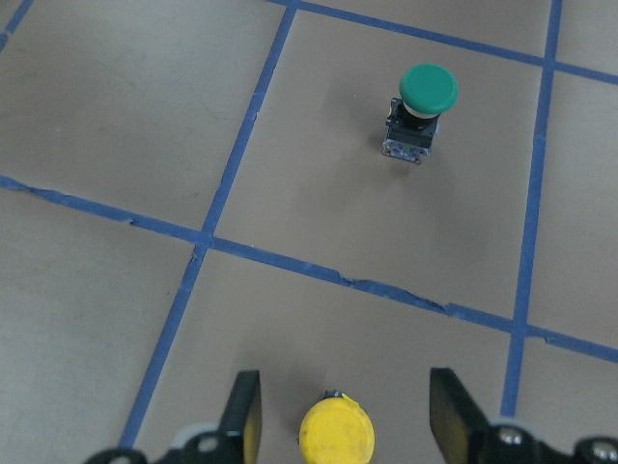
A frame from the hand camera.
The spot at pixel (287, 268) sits 0.335m from the camera.
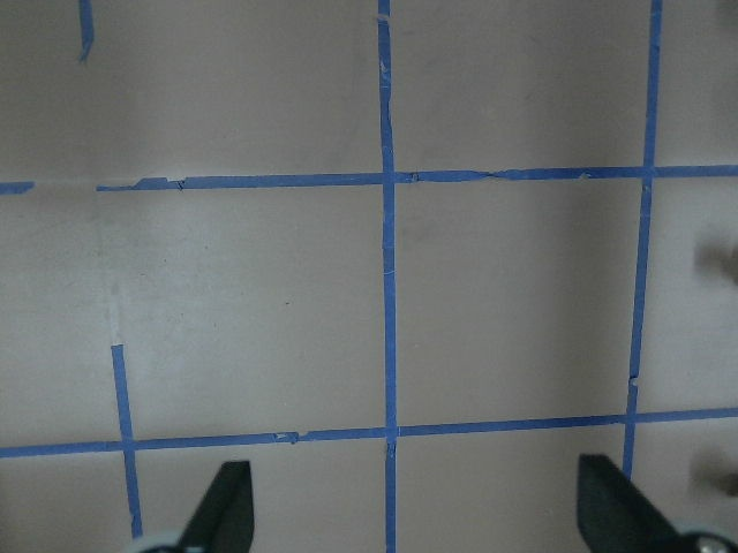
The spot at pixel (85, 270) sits 0.471m from the camera.
